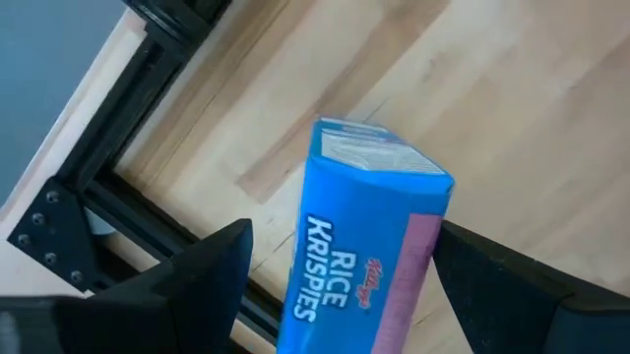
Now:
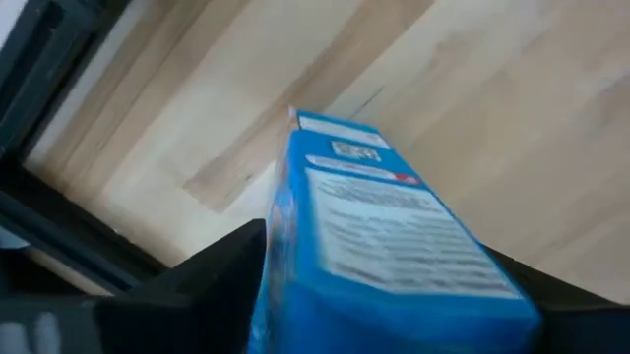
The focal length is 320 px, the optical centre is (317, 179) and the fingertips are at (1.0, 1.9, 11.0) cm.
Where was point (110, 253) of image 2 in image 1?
[175, 236]
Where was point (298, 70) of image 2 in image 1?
[324, 84]
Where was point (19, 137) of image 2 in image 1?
[116, 147]
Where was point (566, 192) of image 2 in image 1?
[552, 177]
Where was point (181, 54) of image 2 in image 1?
[237, 78]
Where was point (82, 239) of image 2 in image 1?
[155, 226]
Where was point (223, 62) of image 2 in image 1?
[268, 82]
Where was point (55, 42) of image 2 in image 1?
[152, 75]
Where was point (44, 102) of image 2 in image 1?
[135, 122]
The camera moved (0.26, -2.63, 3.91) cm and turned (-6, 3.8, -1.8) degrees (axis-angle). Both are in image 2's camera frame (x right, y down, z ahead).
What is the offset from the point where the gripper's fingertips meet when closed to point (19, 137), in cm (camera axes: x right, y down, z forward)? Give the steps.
Match in image 1: (116, 147)
Lens distortion: small
With the camera's turn undone = (116, 147) rotated by (6, -3.8, 1.8) degrees = (83, 103)
Shift in x = 83 - 19 = 64 px
Pixels from centre = 83 - 317 = -234 px
Depth = (focal length × move right - pixels from centre × move ahead) / shift = (320 × 0.26 - (-234) × 3.91) / 64 = (83.2 - (-914.94)) / 64 = 998.14 / 64 = 15.6 cm
Right of the camera ≈ -14.7 cm
Down from the camera ≈ -2.1 cm
Offset = (right, down, depth) - fingertips = (-14.7, -2.1, 15.6) - (1.0, 1.9, 11.0) = (-15.7, -4.0, 4.6) cm
Is that point where the fingertips would close? no
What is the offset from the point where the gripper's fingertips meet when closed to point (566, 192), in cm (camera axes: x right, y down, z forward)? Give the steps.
Match in image 1: (552, 177)
Lens distortion: small
With the camera's turn undone = (552, 177) rotated by (6, -3.8, 1.8) degrees = (522, 151)
Shift in x = 522 - 566 = -44 px
Pixels from centre = 522 - 317 = 205 px
Depth = (focal length × move right - pixels from centre × move ahead) / shift = (320 × 0.26 - 205 × 3.91) / (-44) = (83.2 - 801.55) / (-44) = -718.35 / (-44) = 16.3 cm
Right of the camera ≈ 12.9 cm
Down from the camera ≈ 0.6 cm
Offset = (right, down, depth) - fingertips = (12.9, 0.6, 16.3) - (1.0, 1.9, 11.0) = (11.9, -1.3, 5.3) cm
Is that point where the fingertips would close? no
